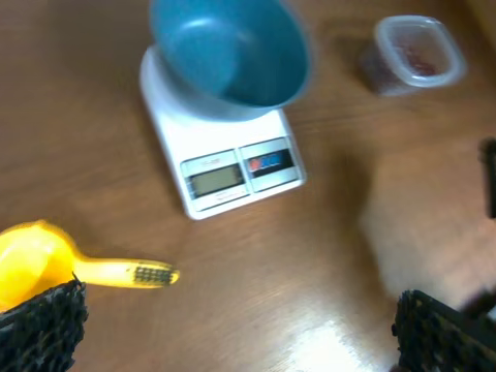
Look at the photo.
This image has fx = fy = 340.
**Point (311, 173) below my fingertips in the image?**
no

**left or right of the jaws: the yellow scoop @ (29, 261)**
left

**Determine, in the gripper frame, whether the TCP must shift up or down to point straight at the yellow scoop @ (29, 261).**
down

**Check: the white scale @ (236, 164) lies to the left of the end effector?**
yes

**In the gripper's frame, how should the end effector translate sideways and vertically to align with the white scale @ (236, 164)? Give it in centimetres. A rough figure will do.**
1 cm left, then 7 cm down

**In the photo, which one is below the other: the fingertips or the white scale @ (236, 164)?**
the fingertips

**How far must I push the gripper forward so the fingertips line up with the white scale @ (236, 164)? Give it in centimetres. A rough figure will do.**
28 cm

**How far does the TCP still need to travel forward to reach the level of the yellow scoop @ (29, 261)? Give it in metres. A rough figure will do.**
0.14 m

